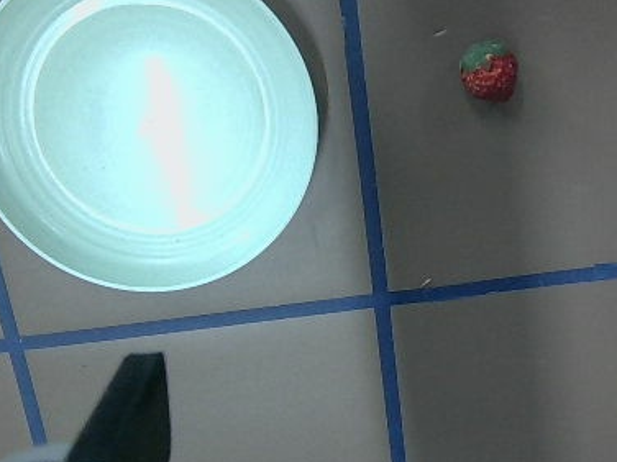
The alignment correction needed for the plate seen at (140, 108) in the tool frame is 13.5 cm left and 1.9 cm up.
